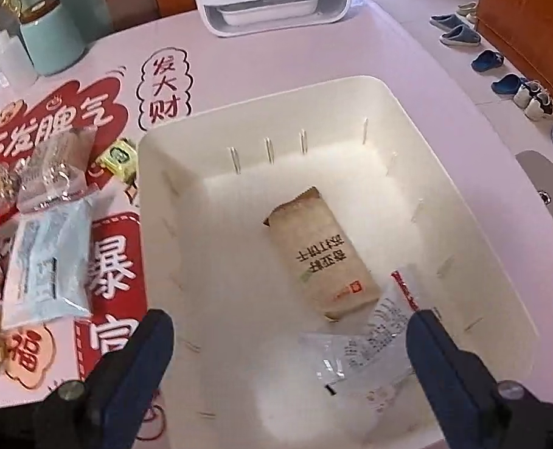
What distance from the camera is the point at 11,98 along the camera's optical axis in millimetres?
555

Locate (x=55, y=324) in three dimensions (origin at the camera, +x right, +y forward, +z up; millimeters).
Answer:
(-222, 317, -101)

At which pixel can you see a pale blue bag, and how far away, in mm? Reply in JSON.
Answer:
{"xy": [48, 261], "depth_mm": 313}

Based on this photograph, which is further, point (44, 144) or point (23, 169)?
point (23, 169)

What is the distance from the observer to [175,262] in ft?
1.045

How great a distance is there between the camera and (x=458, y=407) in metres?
0.075

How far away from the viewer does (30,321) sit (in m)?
0.301

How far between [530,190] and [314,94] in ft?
0.865

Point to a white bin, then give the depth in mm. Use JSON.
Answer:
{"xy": [416, 191], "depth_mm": 318}

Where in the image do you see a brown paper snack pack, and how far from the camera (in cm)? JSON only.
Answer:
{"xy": [322, 252], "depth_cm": 31.8}

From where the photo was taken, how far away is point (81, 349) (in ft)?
0.993

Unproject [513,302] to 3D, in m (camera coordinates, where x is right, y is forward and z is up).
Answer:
(0.158, 0.210, -0.053)

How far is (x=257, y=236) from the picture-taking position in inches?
13.66

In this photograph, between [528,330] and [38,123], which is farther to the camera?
[38,123]

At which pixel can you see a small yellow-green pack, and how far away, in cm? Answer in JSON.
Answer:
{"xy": [121, 159], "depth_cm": 40.2}

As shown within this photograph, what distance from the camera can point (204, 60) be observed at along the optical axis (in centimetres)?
51.9

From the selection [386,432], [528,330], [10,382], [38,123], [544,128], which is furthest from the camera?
[544,128]

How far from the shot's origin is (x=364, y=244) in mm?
333

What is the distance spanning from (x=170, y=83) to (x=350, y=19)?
0.317 metres

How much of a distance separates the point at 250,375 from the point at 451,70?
177.0cm

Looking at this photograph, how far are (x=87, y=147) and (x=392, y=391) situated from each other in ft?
1.411
